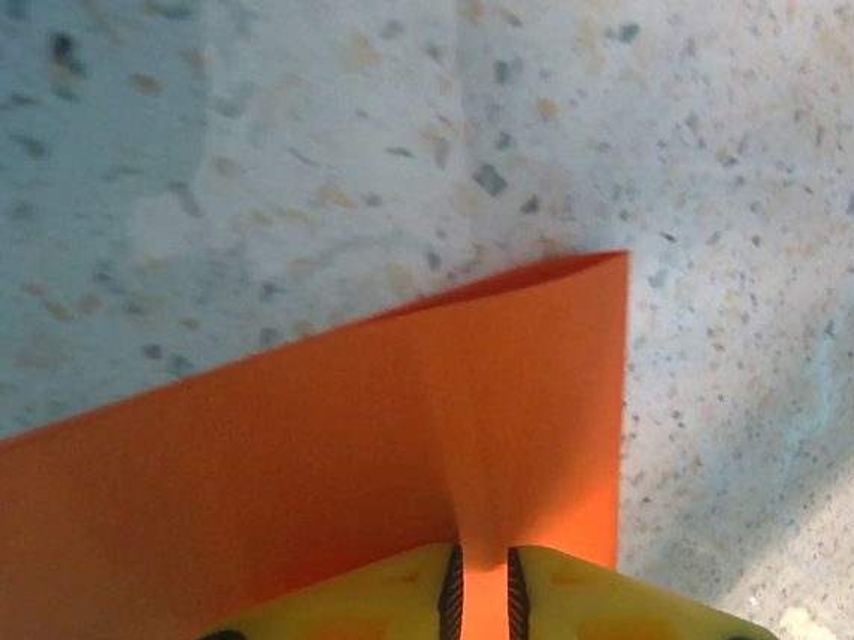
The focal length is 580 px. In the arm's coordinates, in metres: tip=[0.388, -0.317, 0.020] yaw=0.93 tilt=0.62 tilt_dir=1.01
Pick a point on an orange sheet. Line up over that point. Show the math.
Orange sheet: at (453, 416)
Going straight down, the gripper lands at: (481, 566)
Gap right in the picture ≈ -0.006 m
Gap up in the picture ≈ 0.031 m
Picture right, in the arm's axes = (cos(yaw), sin(yaw)) = (cos(0.93), sin(0.93)) = (0.598, 0.802)
Picture up, in the arm's axes = (-sin(yaw), cos(yaw)) = (-0.802, 0.598)
Move = gap right × picture right + gap up × picture up = -0.006 × (0.598, 0.802) + 0.031 × (-0.802, 0.598) = (-0.028, 0.014) m
New position = tip + move = (0.388, -0.317) + (-0.028, 0.014) = (0.360, -0.303) m
Distance to move = √((-0.028)² + 0.014²) = 0.031 m
Lined up to begin with (within 0.02 m)? 0.031 ≥ 0.02, so no
